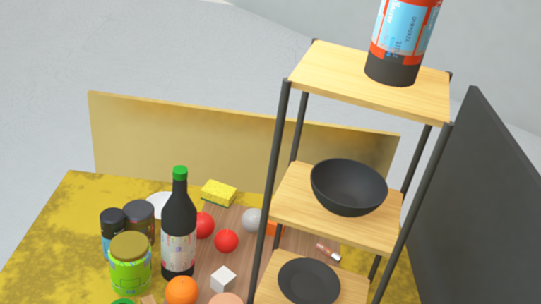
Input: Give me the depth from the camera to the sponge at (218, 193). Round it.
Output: 51 inches
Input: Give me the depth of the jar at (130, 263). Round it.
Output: 38 inches
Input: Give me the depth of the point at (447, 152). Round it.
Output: 49 inches
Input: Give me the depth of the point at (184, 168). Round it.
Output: 37 inches
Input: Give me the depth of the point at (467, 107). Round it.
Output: 45 inches
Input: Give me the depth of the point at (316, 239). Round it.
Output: 49 inches
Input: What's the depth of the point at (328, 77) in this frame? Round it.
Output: 29 inches
